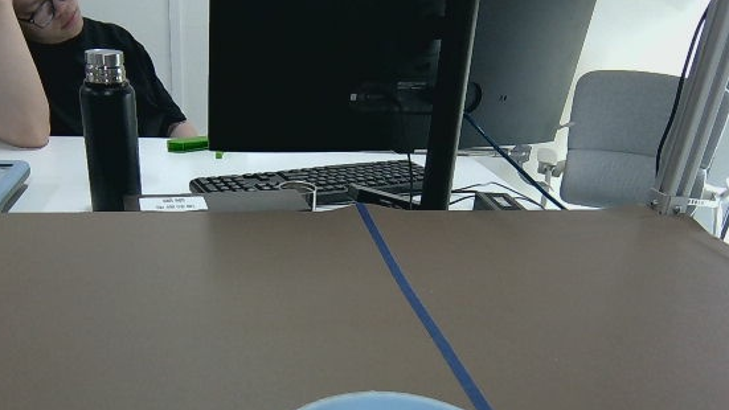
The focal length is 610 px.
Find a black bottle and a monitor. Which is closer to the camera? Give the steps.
Black bottle: pixel (107, 95), depth ≈ 79.4 cm
Monitor: pixel (314, 32), depth ≈ 69.9 cm
Comparison: 69.9 < 79.4
Answer: monitor
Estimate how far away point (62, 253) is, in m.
0.538
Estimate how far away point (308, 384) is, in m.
0.394
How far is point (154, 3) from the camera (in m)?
2.196
